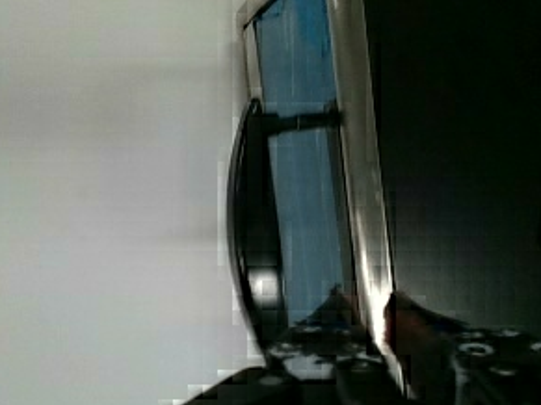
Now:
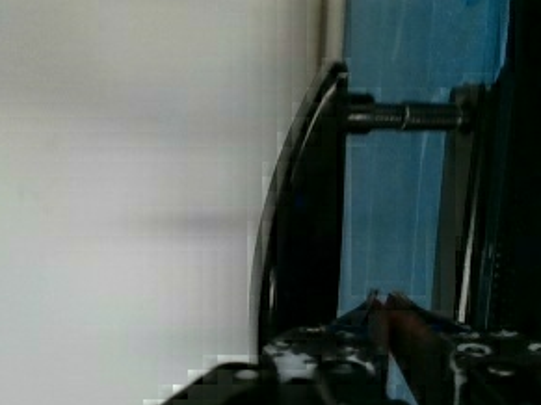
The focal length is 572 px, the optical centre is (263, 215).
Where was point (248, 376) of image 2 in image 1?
on the gripper
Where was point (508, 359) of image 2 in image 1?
on the gripper
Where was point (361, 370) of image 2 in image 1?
on the gripper
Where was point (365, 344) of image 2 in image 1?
on the gripper
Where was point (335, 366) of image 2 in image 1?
on the gripper
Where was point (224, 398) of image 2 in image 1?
on the gripper
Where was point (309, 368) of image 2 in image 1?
on the gripper
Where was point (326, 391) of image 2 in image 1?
on the gripper
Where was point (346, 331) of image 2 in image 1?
on the gripper
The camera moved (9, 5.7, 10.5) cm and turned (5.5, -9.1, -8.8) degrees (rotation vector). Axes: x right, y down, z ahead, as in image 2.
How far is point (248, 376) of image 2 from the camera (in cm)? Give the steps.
In image 1: it moves with the camera, so can't triangulate
Estimated depth ≈ 10.6 cm
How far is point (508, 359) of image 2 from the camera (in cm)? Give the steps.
In image 1: it moves with the camera, so can't triangulate
Estimated depth ≈ 12.2 cm
